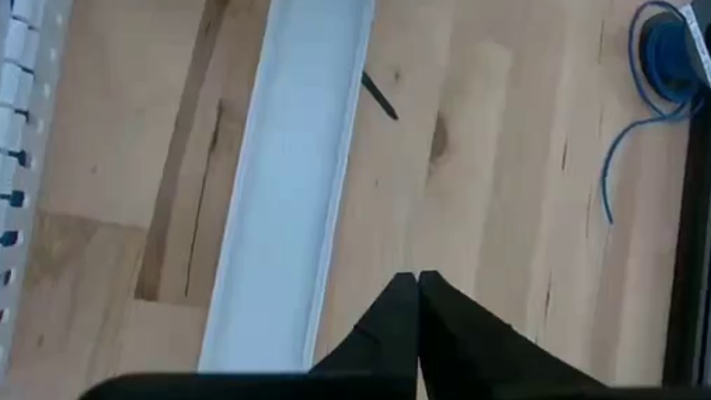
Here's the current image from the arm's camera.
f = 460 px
Query: Estimate the camera's range to the point at (356, 289). Give it in metres.
Result: 0.239 meters
Query: The point at (87, 306) is less than 0.3 meters from camera, true?
Result: yes
Query: Of the point at (682, 214) and the point at (234, 337), which sits deeper in the scene?
Result: the point at (682, 214)
